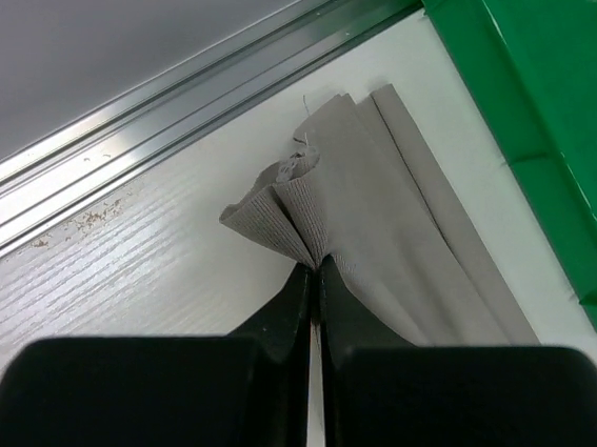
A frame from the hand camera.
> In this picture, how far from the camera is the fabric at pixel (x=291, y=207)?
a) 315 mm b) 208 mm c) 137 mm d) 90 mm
c)
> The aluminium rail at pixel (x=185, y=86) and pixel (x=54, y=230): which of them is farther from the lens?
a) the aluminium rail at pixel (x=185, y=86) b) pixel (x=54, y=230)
a)
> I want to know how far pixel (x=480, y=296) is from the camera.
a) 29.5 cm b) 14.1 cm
a)
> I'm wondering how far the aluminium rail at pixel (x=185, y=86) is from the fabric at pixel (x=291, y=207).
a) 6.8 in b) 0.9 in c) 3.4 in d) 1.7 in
a)
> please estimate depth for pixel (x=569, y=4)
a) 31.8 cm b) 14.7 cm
a)
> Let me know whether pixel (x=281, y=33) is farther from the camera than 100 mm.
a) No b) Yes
b)
